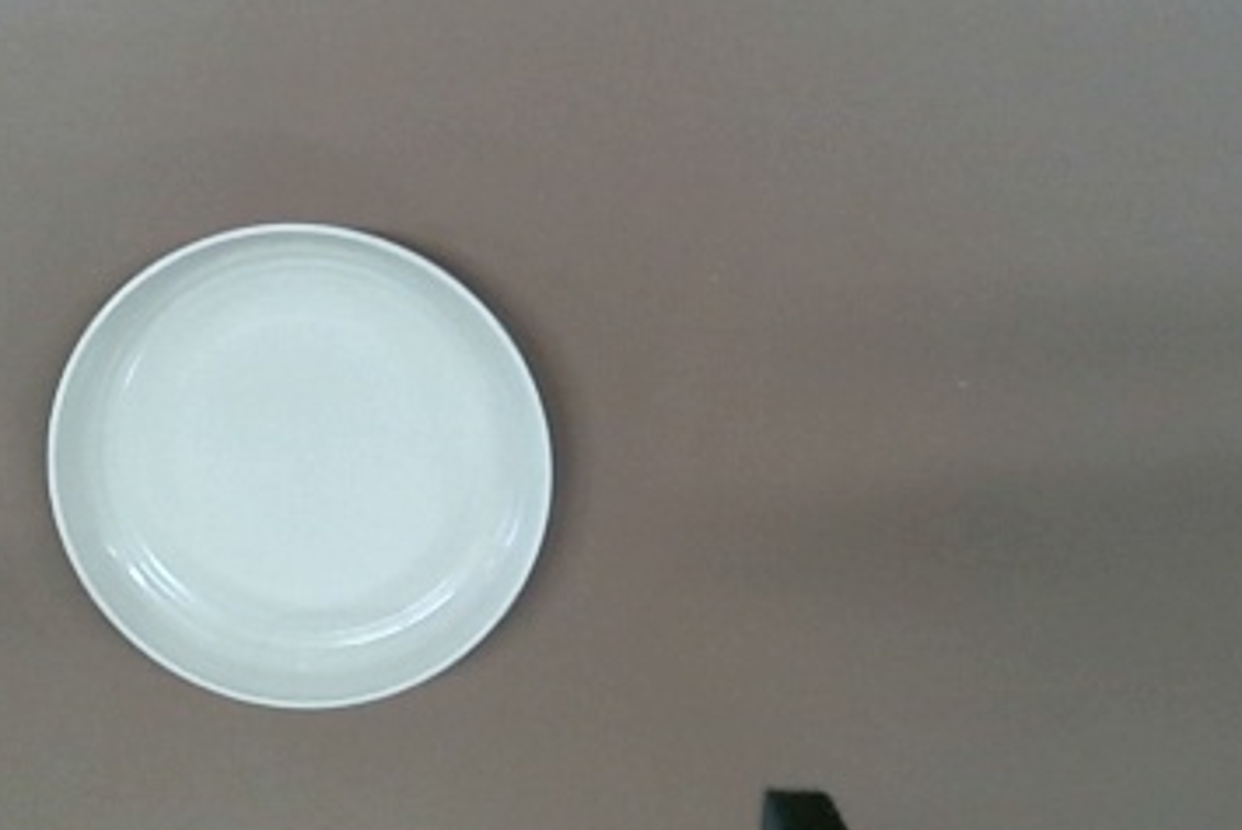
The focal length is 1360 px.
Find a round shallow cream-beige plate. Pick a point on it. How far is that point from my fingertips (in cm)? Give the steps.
Where the fingertips would meet: pixel (374, 821), depth ≈ 16.4 cm
Round shallow cream-beige plate: pixel (299, 467), depth ≈ 55.1 cm
Forward = object depth − fingertip depth = 55.1 − 16.4 = 38.7 cm
Right of the fingertips ≈ -5.6 cm
Down from the fingertips ≈ -0.3 cm
Distance = √(forward² + right² + down²) = √(38.7² + (-5.6)² + (-0.3)²) = 39.1 cm
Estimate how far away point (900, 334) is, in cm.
53.4
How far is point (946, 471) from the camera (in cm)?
54.5
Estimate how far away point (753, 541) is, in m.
0.554
